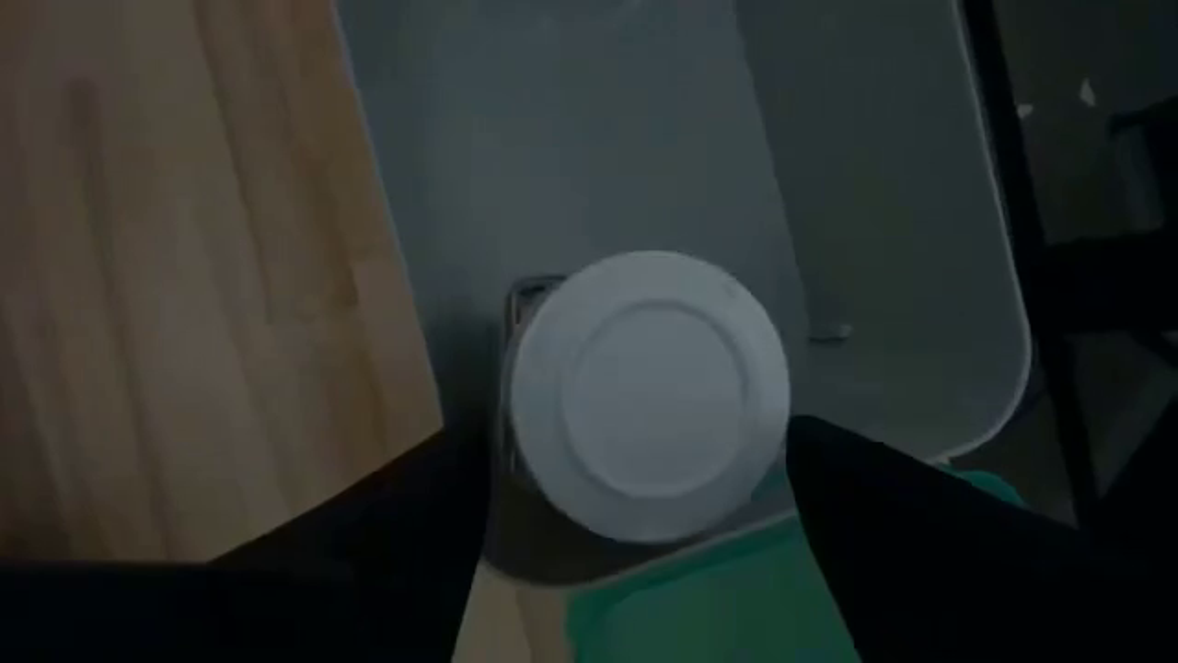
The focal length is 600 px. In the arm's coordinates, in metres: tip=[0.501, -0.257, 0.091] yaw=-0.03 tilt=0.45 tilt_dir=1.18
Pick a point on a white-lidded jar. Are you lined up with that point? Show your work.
White-lidded jar: pixel (648, 398)
Going straight down, the gripper lands at: (651, 436)
Gap right in the picture ≈ -0.005 m
Gap up in the picture ≈ 0.008 m
Picture right, in the arm's axes = (cos(yaw), sin(yaw)) = (cos(-0.03), sin(-0.03)) = (1.000, -0.030)
Picture up, in the arm's axes = (-sin(yaw), cos(yaw)) = (0.030, 1.000)
Move = gap right × picture right + gap up × picture up = -0.005 × (1.000, -0.030) + 0.008 × (0.030, 1.000) = (-0.005, 0.008) m
Goal = tip + move = (0.501, -0.257) + (-0.005, 0.008) = (0.496, -0.249) m
Distance to move = √((-0.005)² + 0.008²) = 0.009 m
Lined up (within 0.02 m)? 0.009 < 0.02, so yes
